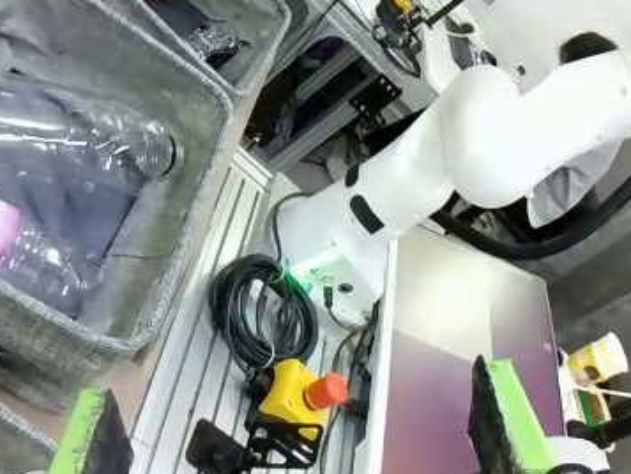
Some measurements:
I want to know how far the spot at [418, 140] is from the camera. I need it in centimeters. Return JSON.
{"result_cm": 82.3}
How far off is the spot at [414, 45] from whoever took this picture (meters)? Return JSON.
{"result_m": 1.941}
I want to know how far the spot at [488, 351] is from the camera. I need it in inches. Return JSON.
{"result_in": 41.2}
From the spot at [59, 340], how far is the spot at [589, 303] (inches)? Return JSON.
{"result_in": 120.9}
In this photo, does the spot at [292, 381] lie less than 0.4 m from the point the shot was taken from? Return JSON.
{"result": false}
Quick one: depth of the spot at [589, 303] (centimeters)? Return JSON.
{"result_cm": 300.1}
